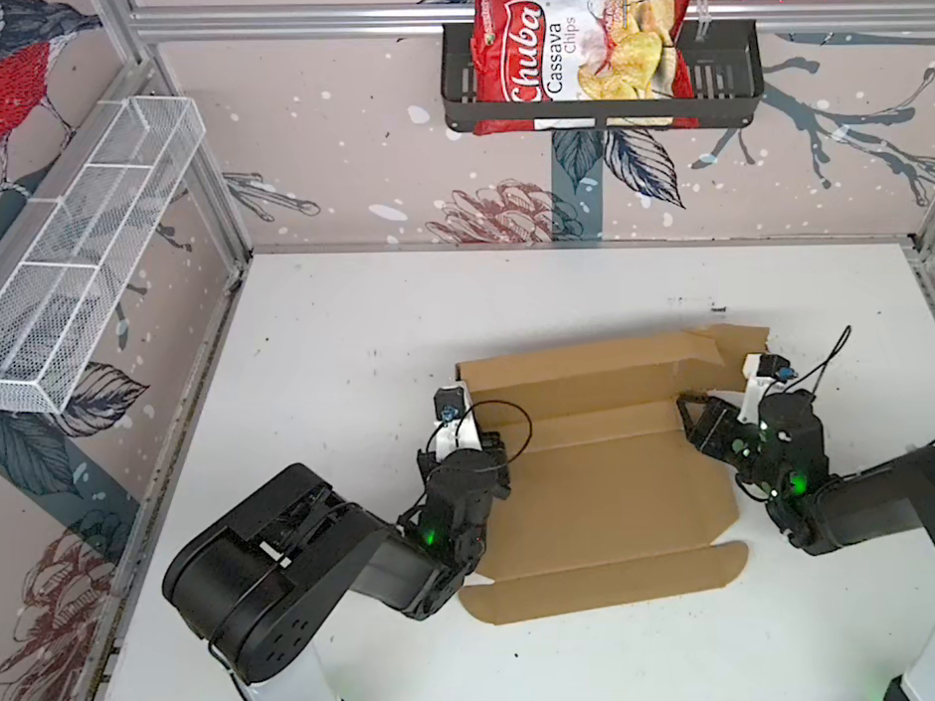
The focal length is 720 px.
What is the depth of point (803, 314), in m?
1.135
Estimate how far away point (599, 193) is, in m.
1.209
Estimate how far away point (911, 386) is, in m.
1.051
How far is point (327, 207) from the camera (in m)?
1.216
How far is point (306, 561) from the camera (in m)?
0.490
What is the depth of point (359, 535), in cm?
51.1
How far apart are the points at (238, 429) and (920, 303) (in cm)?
105.9
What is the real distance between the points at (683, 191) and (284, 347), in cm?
68.9
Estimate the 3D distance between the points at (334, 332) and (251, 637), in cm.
70.9
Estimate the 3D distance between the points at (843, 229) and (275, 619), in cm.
110.8
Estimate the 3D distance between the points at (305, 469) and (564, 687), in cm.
43.8
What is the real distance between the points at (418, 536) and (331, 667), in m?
0.230
